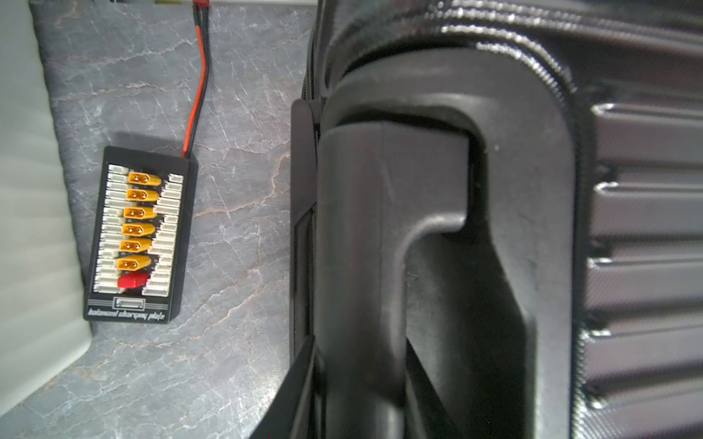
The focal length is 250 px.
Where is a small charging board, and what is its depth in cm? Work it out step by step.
Location: (147, 182)
Opposite edges: (129, 321), (152, 153)
Apparent span = √((152 − 129)² + (321 − 153)²) = 170 px
Real span ≈ 13.8 cm
Depth = focal length × real span / apparent span = 250 × 13.8 / 170 = 20.3 cm
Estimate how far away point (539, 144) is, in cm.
6.5
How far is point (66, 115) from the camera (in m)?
0.213
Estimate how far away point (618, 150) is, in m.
0.077
